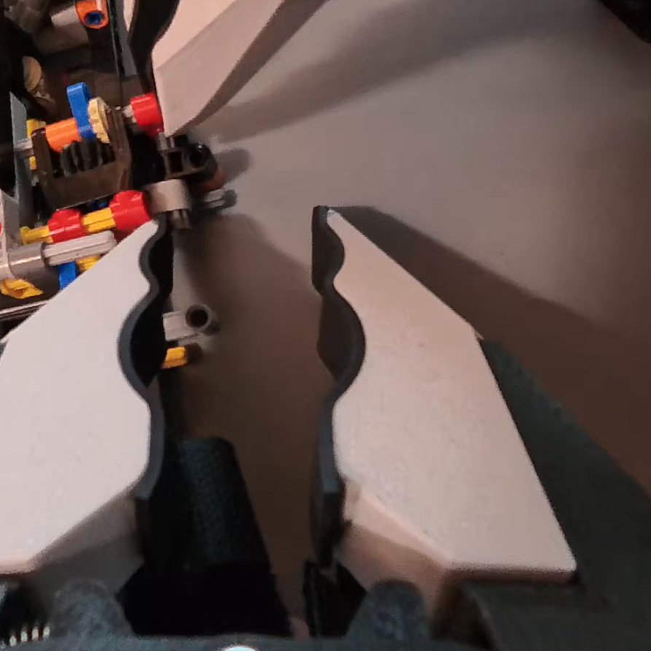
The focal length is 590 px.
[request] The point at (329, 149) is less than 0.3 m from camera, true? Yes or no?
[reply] Yes
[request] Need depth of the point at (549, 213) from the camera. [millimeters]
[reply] Approx. 150 mm
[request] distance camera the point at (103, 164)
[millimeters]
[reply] Approx. 137 mm
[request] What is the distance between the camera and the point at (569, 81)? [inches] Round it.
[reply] Approx. 6 in
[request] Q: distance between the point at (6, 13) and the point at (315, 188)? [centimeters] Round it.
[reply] Approx. 10 cm
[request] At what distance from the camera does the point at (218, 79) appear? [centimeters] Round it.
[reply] Approx. 12 cm
